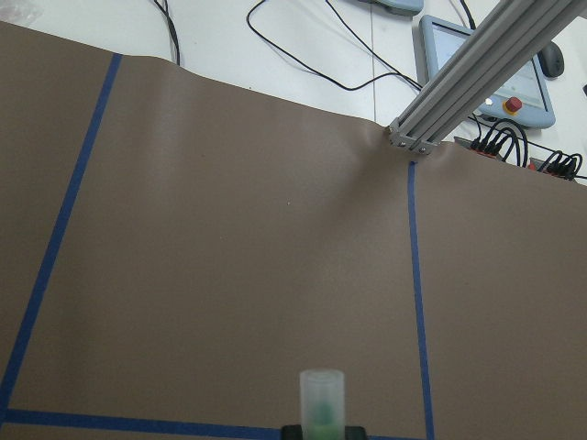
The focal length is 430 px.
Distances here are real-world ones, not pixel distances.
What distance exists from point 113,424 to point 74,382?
4.9 centimetres

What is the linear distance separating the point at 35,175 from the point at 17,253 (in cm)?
8.3

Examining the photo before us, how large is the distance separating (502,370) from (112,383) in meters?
0.431

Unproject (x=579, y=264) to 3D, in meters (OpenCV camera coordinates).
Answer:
(0.420, 0.063, 0.624)

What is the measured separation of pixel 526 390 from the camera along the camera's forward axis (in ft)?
1.664

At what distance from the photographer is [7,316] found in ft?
1.206

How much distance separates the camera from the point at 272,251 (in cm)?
47.4

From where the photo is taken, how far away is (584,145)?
939 millimetres

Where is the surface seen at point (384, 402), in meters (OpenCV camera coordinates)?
(0.095, 0.189, 0.445)

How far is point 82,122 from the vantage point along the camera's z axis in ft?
1.515

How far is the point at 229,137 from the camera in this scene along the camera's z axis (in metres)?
0.515

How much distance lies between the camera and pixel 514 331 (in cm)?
53.7

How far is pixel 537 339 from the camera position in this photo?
1.783ft

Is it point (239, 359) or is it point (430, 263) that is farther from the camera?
point (430, 263)

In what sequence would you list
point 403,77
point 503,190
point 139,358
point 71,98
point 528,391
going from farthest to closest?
1. point 403,77
2. point 503,190
3. point 528,391
4. point 71,98
5. point 139,358

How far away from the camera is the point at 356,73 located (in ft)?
2.602

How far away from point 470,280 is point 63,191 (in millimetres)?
484

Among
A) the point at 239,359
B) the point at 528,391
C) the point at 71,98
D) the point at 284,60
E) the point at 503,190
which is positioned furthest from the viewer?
the point at 284,60

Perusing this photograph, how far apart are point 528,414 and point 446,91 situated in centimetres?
39.1

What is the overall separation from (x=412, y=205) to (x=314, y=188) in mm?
139

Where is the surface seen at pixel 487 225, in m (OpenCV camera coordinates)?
(0.271, 0.006, 0.595)

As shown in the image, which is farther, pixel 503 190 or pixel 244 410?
pixel 503 190

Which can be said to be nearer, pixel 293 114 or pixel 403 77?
pixel 293 114
